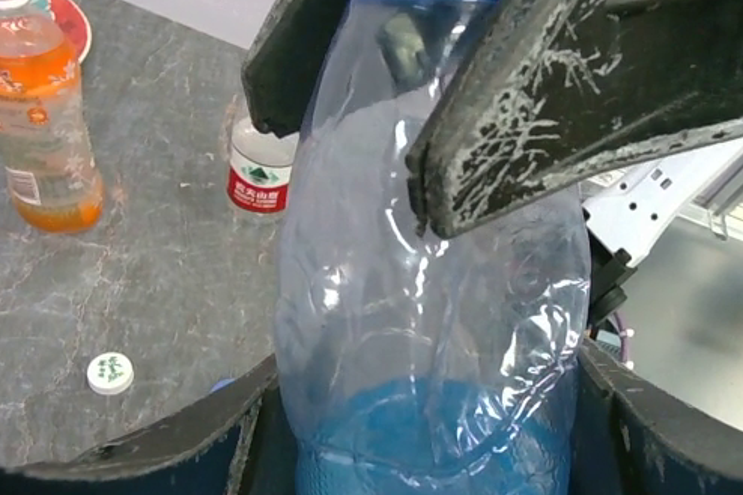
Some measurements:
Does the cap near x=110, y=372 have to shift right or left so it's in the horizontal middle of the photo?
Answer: Right
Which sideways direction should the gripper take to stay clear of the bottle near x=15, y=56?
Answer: Right
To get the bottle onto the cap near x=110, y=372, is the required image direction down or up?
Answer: Down
